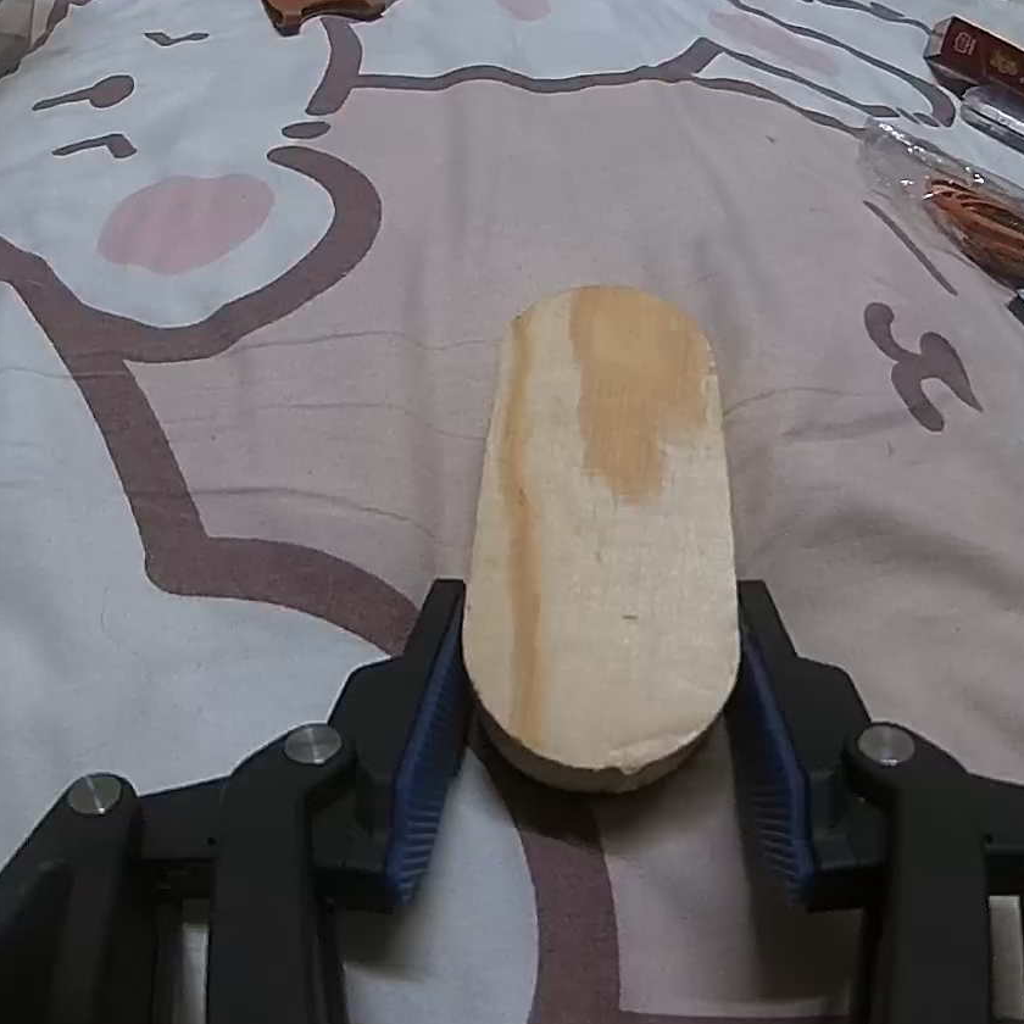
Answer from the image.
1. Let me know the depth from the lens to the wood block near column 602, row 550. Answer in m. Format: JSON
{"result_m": 0.104}
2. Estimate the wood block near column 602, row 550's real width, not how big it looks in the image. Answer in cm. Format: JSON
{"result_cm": 3.7}
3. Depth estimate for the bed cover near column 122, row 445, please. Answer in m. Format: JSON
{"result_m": 0.118}
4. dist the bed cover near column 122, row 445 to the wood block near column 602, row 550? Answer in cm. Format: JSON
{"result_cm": 9.0}
